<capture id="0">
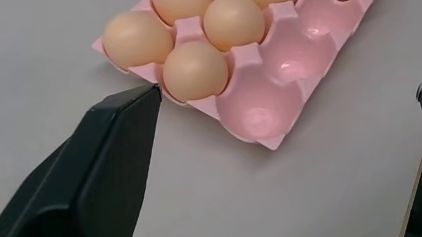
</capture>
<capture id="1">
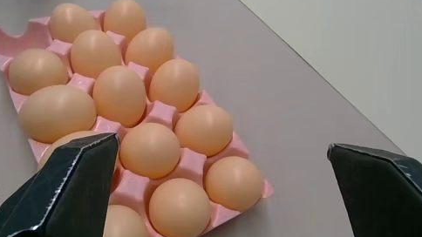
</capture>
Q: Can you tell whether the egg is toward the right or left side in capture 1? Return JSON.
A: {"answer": "left"}
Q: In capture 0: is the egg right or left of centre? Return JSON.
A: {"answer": "left"}
